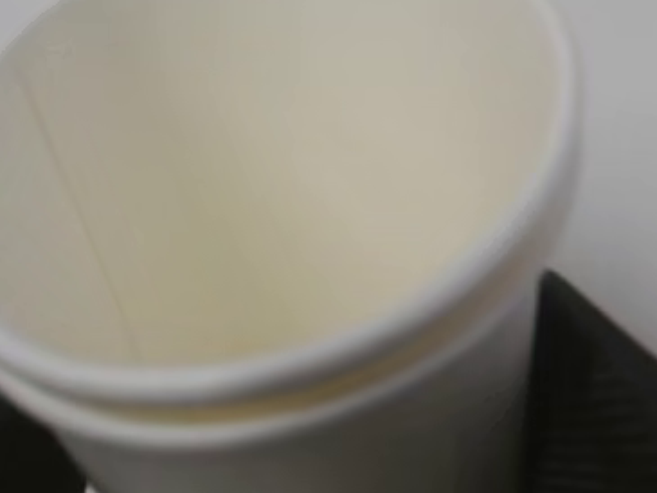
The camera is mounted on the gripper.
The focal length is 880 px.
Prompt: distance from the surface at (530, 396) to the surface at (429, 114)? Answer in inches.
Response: 1.5 inches

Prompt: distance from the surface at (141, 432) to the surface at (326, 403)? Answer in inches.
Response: 0.6 inches

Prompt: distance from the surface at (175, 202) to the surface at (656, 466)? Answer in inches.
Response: 3.1 inches

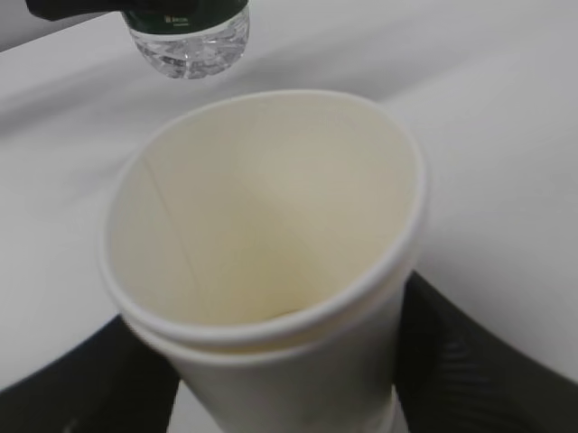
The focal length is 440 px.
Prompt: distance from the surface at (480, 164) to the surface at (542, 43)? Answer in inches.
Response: 5.2 inches

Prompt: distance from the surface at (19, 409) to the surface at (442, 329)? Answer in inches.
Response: 2.8 inches

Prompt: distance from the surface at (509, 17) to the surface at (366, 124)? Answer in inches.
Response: 11.3 inches

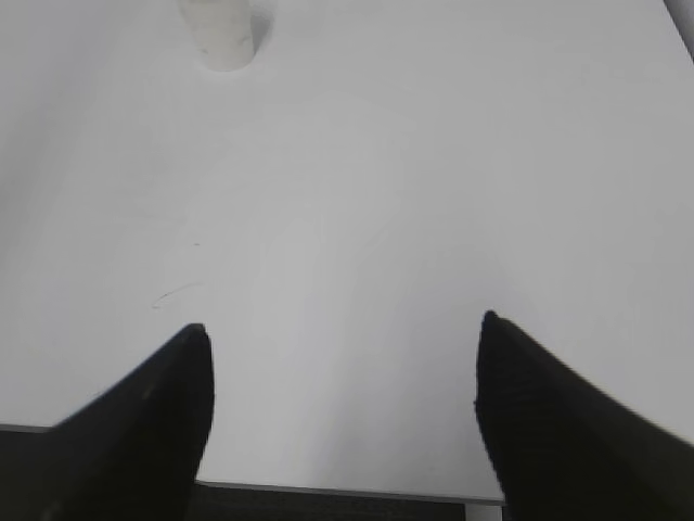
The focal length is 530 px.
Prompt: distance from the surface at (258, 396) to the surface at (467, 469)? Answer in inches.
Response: 5.2 inches

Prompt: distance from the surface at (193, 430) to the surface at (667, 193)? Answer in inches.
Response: 16.6 inches

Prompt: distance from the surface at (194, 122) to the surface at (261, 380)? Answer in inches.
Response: 9.9 inches

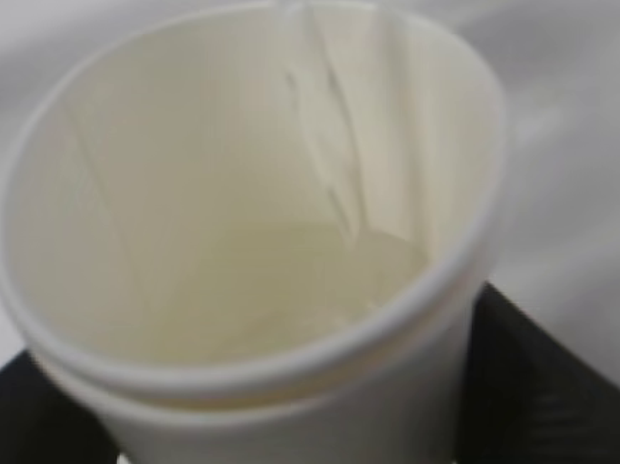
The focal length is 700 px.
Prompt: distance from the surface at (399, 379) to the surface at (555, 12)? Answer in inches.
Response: 10.9 inches

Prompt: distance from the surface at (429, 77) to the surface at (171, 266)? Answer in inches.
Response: 2.4 inches

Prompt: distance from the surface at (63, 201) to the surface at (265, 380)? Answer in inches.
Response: 2.0 inches

